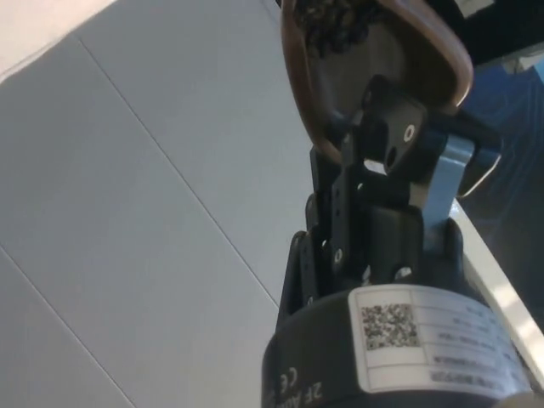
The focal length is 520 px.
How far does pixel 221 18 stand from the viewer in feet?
3.815

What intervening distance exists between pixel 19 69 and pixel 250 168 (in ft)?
2.192

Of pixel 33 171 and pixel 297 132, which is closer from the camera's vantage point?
pixel 33 171

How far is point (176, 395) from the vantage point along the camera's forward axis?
118.2cm

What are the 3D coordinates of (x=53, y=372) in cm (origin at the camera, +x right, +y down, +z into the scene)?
(-47.9, 34.8, 113.7)

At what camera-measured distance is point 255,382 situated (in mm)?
1212

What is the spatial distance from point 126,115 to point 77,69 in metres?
0.135

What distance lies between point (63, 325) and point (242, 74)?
2.246ft

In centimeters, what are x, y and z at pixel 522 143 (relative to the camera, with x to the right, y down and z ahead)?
(128.8, -36.2, 270.4)

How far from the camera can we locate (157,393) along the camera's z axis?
1.174m

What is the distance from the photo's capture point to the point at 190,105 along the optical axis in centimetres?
116.3

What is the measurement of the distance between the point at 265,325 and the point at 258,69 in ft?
1.943

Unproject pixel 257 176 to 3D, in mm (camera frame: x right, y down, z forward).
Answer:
(-37, -85, 1196)

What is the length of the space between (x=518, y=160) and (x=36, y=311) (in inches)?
95.55

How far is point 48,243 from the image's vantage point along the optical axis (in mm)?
1126

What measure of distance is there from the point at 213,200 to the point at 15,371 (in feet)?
1.850

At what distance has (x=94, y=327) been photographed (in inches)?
45.21

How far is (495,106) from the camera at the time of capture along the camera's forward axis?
8.731 ft

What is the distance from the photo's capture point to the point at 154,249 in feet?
3.817
